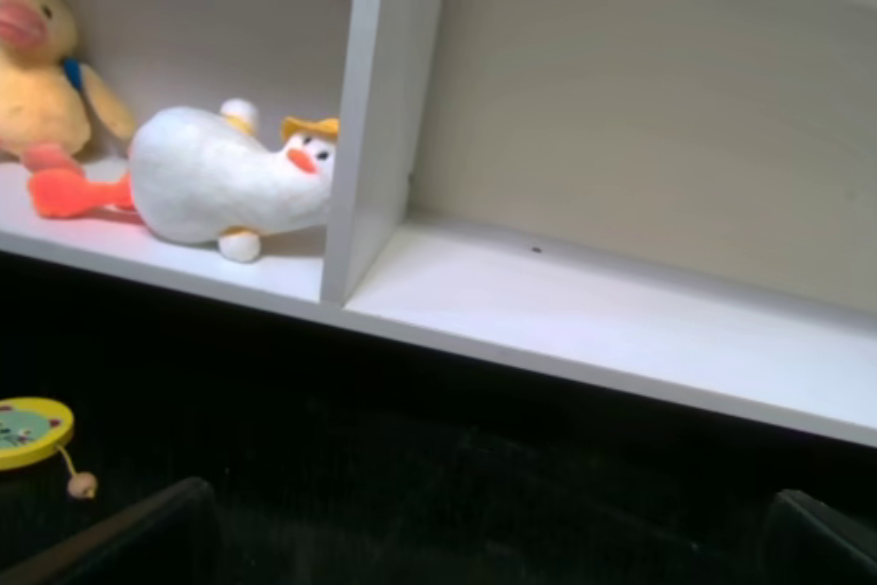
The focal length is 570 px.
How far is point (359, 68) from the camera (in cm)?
26.0
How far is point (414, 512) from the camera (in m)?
0.313
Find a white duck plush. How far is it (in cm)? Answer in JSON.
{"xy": [227, 192], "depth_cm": 31.2}
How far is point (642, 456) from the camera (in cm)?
39.8
